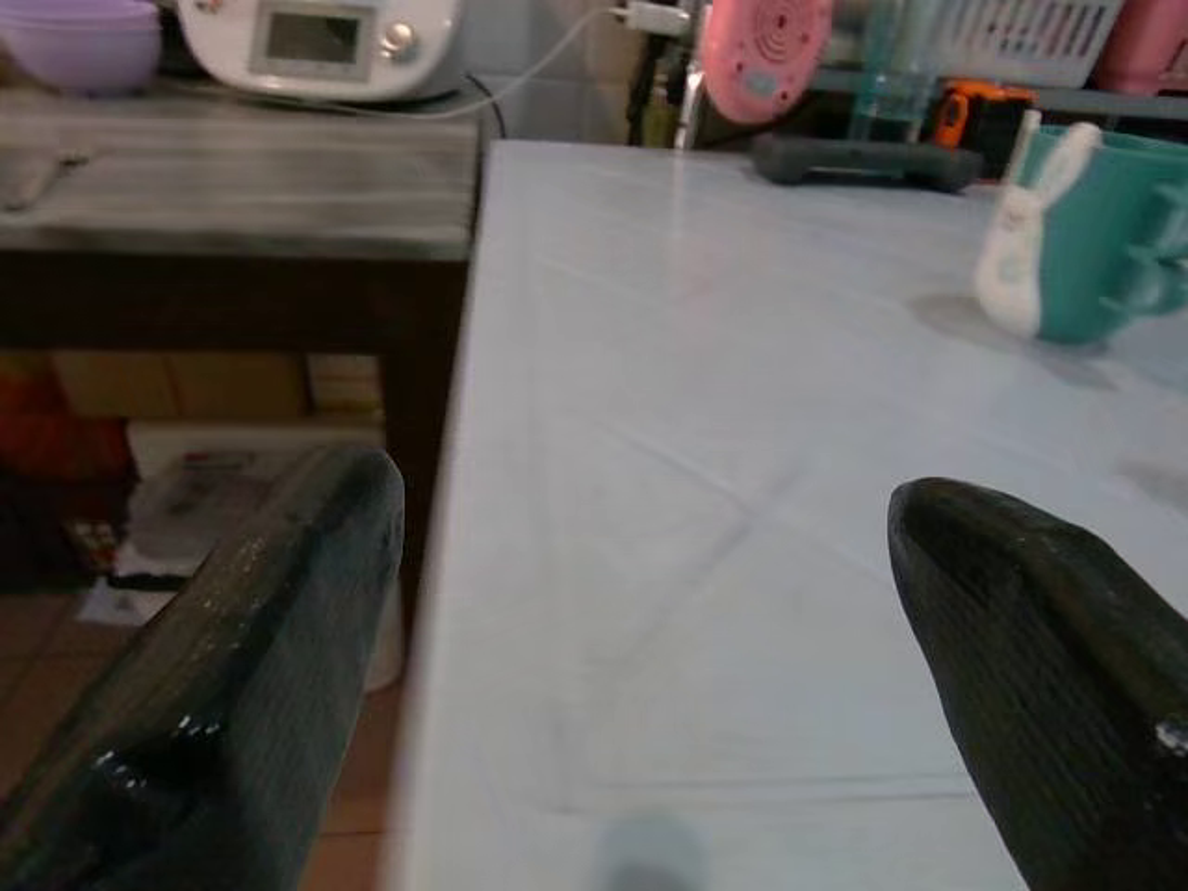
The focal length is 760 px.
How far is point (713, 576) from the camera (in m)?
0.201
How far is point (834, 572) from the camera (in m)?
0.205
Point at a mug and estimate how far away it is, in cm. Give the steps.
Position in the image: (1099, 258)
Endpoints: (1070, 344), (1109, 132)
Size in the image = sqrt((1109 - 1070)^2 + (344 - 132)^2) = 216 px
Physical size: about 9.6 cm
Distance = focal length * physical size / size in the image = 760 * 9.6 / 216 = 33.8 cm
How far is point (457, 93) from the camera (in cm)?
92.0
